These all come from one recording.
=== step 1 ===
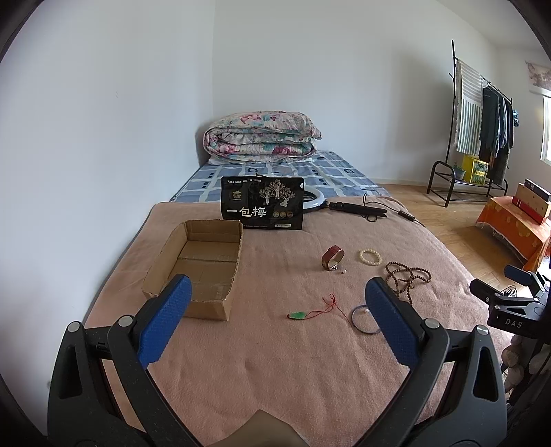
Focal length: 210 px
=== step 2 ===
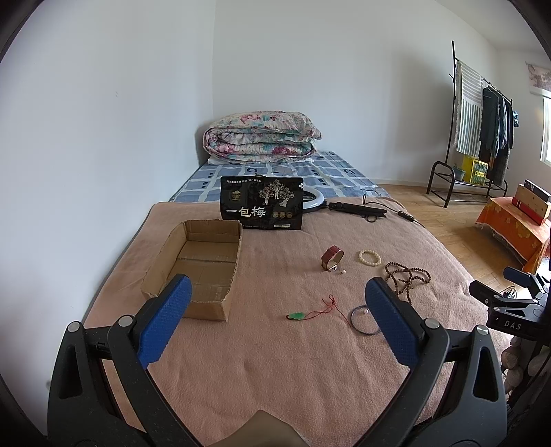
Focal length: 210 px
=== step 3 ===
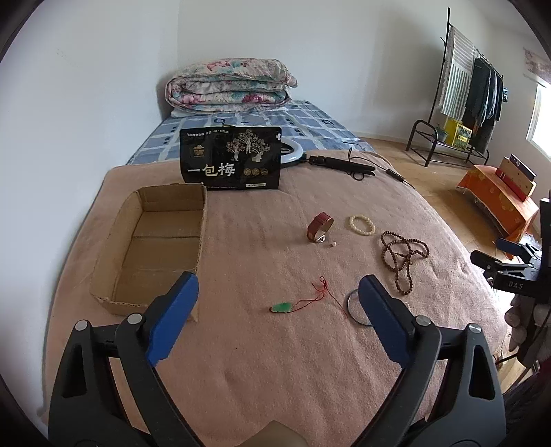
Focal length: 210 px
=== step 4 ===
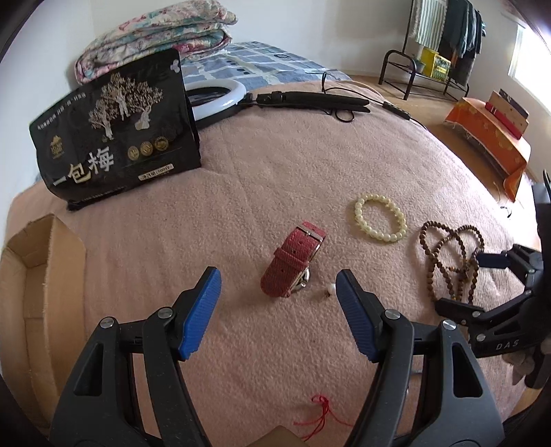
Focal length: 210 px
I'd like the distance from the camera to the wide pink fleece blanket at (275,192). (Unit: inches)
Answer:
8.8
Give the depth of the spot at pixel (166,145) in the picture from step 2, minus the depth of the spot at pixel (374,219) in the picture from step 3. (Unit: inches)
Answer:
13.5
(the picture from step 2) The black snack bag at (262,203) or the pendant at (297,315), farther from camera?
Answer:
black snack bag
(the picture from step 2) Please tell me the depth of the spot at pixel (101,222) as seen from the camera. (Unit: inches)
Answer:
16.1
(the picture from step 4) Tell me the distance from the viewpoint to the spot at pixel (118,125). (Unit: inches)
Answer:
6.8
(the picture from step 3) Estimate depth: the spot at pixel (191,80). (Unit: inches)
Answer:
35.3
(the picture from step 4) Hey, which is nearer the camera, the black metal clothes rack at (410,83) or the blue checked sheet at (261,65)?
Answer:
blue checked sheet
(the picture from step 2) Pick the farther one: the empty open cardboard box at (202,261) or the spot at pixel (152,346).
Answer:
empty open cardboard box at (202,261)
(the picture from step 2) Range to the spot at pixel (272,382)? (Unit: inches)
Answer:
9.6
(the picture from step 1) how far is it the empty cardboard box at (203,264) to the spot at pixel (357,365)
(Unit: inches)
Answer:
15.1
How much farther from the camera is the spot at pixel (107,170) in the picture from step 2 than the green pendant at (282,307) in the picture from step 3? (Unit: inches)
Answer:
5.2
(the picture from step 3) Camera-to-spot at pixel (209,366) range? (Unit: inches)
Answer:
8.6
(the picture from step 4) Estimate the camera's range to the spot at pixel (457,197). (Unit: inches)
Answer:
9.1
